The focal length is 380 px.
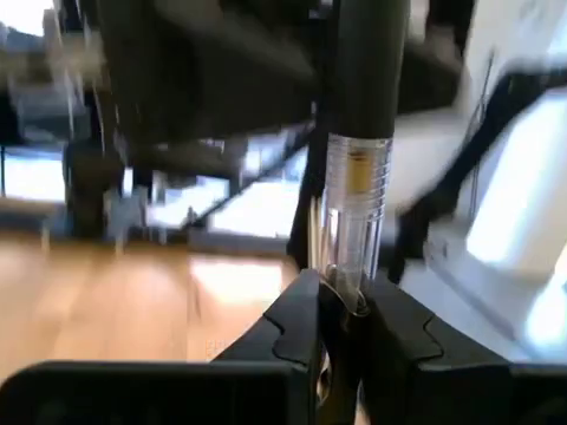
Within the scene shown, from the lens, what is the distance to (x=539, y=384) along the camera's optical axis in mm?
33

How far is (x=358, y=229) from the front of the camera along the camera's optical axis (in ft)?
0.283

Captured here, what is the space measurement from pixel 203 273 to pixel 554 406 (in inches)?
24.19

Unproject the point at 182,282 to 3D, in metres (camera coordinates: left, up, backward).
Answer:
(0.155, -0.108, -0.585)

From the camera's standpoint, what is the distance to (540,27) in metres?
3.156

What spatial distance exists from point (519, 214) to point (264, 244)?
3289mm

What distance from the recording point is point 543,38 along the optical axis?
3.156m

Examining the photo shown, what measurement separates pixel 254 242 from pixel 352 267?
64.5 cm

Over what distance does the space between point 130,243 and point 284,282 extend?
273 mm

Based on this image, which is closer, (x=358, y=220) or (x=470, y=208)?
(x=358, y=220)

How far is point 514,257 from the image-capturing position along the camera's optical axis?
133.32 inches

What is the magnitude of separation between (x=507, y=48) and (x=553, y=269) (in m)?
2.020

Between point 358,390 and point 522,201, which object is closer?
point 358,390

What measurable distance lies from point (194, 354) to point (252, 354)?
0.434 metres

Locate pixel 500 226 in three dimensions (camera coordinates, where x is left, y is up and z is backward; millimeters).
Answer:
(-1964, -123, -3439)

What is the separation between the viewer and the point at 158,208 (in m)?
0.720

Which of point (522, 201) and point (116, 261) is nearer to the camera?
point (116, 261)

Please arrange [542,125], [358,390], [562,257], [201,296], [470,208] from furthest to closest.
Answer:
1. [470,208]
2. [562,257]
3. [542,125]
4. [201,296]
5. [358,390]

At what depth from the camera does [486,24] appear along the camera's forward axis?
3.406 metres

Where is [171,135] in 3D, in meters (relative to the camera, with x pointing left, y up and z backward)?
(0.034, 0.024, -0.116)

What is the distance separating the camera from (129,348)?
43.9cm

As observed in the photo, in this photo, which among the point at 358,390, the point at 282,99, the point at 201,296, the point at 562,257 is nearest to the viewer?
the point at 358,390

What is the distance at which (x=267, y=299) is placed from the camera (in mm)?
595
